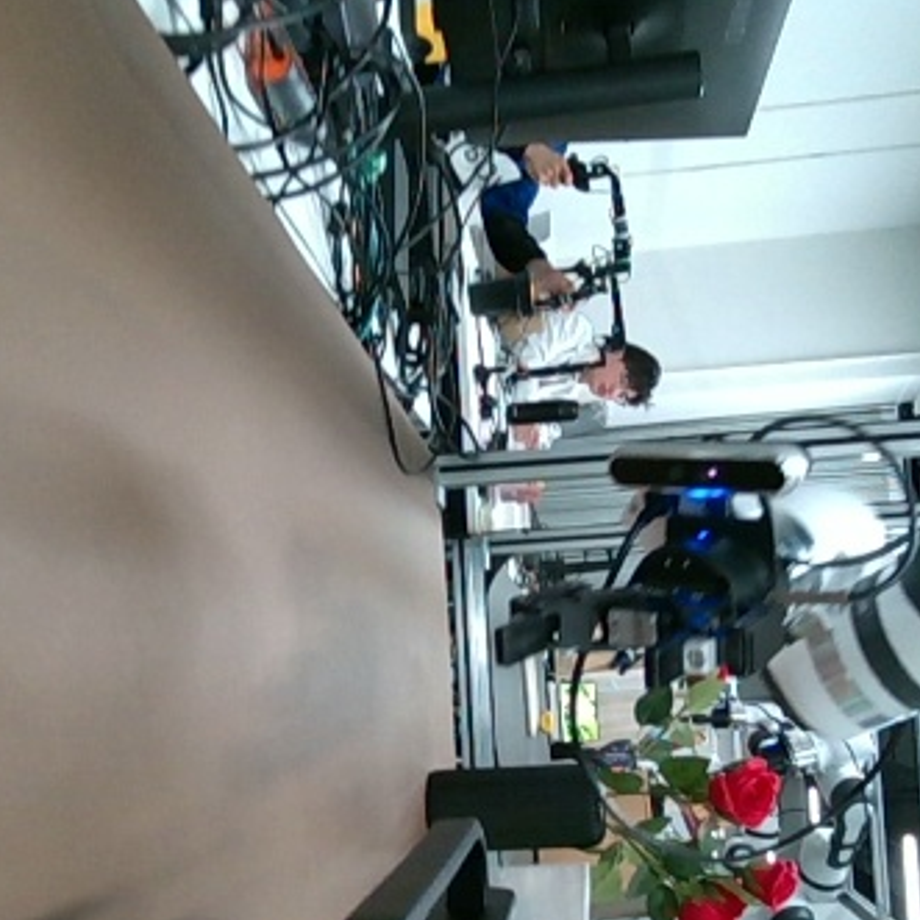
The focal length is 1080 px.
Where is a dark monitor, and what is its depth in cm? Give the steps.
Position in the image: (612, 37)
Edges: (446, 41), (776, 41)
Size in the image = 776 - 446 = 330 px
Actual size ≈ 30.3 cm
Distance from the camera = focal length × actual size / size in the image = 1080 × 30.3 / 330 = 99.2 cm
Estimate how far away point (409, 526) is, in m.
1.244
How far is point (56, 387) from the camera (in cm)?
41.3
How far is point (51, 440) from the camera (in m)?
0.408
